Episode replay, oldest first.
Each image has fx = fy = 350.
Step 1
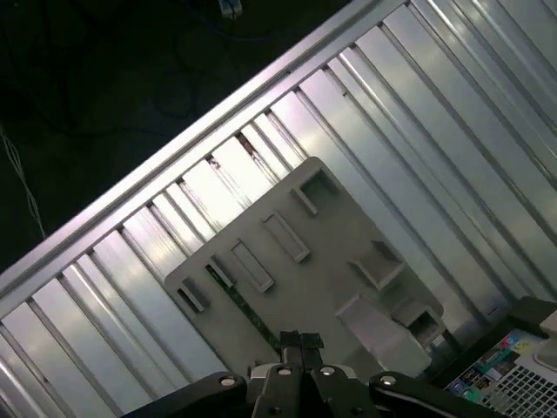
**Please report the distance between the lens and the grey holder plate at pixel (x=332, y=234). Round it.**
About 36 centimetres

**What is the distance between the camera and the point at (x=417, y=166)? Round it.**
About 37 centimetres

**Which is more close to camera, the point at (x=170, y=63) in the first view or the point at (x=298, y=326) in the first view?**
The point at (x=298, y=326) in the first view

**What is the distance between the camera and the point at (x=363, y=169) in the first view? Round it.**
About 37 centimetres

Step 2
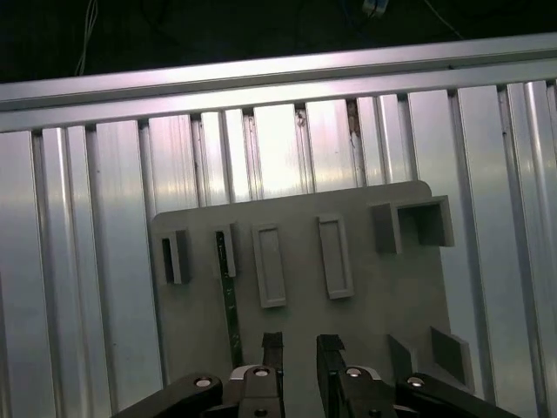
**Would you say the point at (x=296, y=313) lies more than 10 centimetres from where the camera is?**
Yes

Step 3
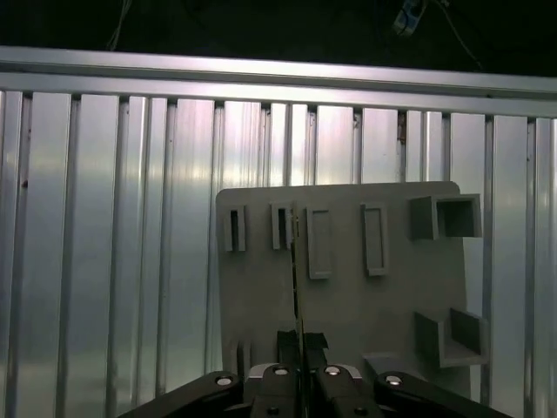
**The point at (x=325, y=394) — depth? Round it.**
About 10 centimetres

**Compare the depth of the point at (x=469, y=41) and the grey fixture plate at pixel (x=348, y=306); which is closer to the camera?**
The grey fixture plate at pixel (x=348, y=306)

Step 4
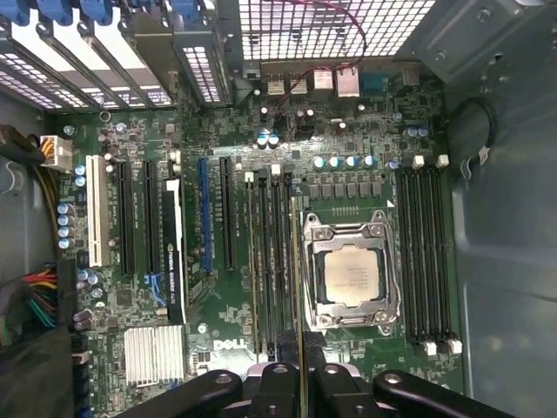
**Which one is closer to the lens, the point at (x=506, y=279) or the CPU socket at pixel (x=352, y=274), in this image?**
The point at (x=506, y=279)

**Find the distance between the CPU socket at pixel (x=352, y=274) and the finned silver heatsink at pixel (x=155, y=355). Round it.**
About 17 centimetres

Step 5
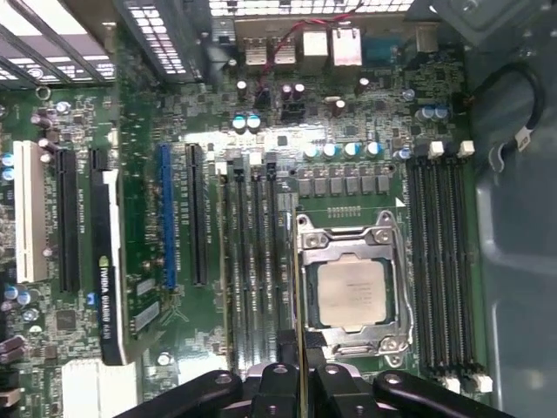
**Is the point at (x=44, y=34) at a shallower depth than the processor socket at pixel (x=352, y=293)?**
Yes

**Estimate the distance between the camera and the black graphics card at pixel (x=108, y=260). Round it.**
About 15 centimetres

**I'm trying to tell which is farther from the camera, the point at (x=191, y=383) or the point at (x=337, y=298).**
The point at (x=337, y=298)

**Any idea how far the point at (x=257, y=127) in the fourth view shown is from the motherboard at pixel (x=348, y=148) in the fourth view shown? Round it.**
About 8 centimetres

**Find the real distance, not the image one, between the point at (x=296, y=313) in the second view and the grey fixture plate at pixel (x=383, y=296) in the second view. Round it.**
About 6 centimetres

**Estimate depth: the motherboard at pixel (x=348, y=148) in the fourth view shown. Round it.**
About 29 centimetres

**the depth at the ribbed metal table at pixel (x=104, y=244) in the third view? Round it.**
About 28 centimetres

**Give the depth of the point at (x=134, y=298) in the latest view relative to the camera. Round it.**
About 16 centimetres

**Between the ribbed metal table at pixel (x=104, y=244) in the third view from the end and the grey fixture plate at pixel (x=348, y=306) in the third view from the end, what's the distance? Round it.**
About 21 centimetres

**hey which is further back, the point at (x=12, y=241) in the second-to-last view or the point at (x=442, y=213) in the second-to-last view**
The point at (x=442, y=213) in the second-to-last view

